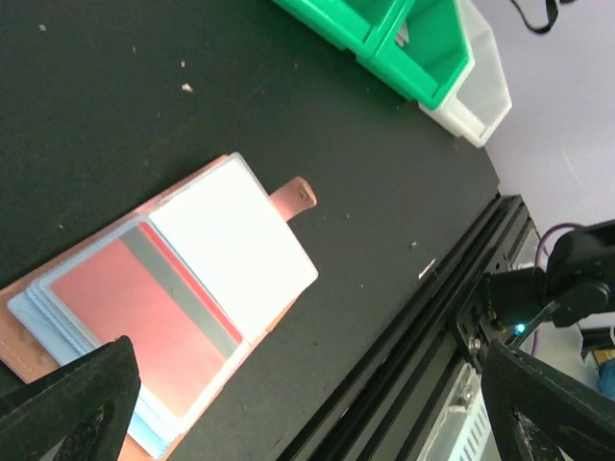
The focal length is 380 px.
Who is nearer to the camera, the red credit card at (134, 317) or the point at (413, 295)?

red credit card at (134, 317)

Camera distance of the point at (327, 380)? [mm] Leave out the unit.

260

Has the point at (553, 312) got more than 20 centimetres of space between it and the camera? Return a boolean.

true

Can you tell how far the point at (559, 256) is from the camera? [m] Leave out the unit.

0.377

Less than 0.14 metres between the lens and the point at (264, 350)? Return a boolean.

false

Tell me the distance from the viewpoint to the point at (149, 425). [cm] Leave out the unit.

16.9

